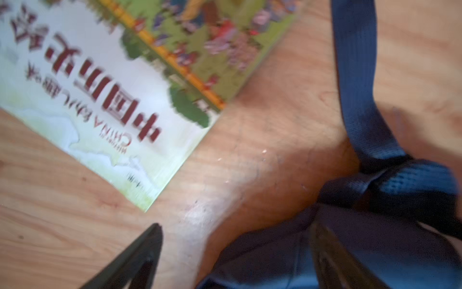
If we want the book at 100,87 and the strap at 355,75 less likely to touch, which way should the strap at 355,75 be nudged sideways in the picture, right or left?
1) left
2) right
2) right
Which side of the frame, right or left, is free of the book at 100,87?
1) right
2) left
1) right
